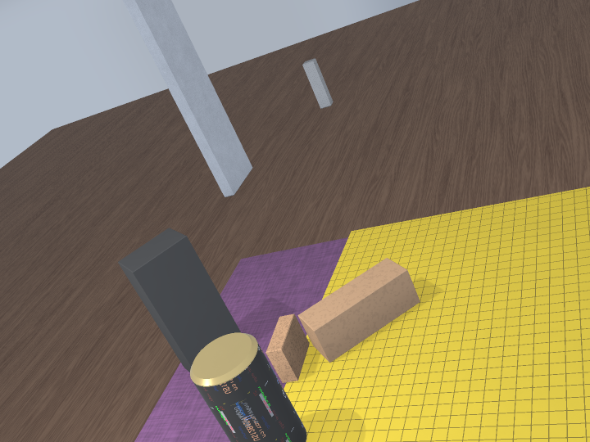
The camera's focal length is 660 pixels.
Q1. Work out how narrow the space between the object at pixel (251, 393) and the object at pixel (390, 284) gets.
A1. approximately 3 inches

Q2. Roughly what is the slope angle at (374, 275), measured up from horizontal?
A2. approximately 0 degrees

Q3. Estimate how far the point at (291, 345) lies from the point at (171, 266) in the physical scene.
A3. approximately 6 inches

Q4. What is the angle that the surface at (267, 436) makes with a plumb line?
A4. approximately 0 degrees

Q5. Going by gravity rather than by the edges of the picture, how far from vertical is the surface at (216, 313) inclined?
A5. approximately 0 degrees

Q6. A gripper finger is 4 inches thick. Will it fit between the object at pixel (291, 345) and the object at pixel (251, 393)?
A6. no

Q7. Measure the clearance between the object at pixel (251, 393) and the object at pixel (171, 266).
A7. approximately 5 inches

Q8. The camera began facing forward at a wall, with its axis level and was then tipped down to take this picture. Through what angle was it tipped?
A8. approximately 25 degrees

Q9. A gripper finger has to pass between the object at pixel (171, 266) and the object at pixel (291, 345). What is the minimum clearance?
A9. approximately 3 inches

